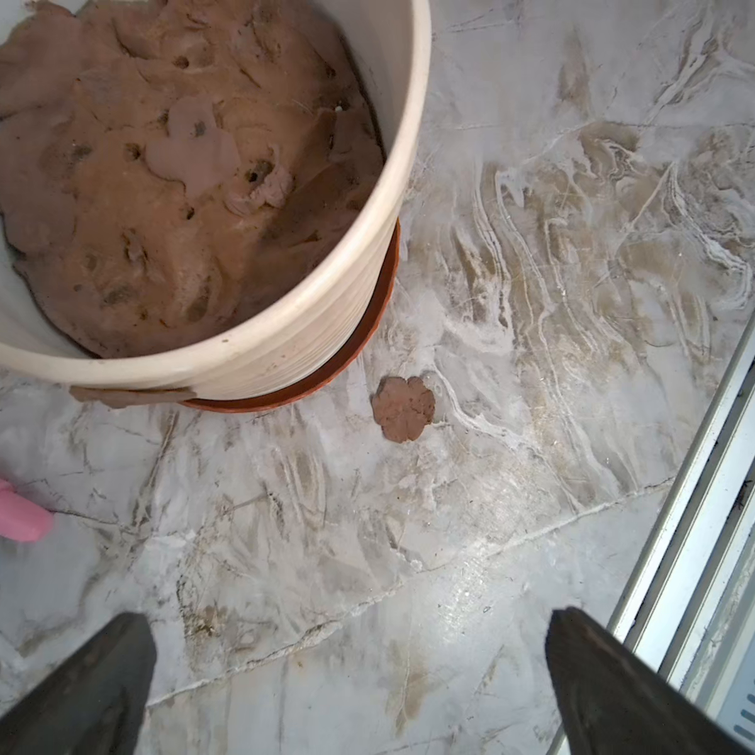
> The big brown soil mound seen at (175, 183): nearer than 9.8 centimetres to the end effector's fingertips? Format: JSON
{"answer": false}
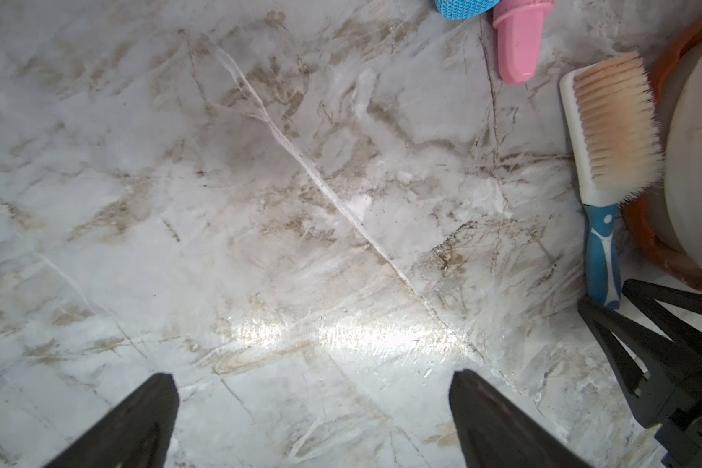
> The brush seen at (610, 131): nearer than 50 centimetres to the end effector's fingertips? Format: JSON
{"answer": true}
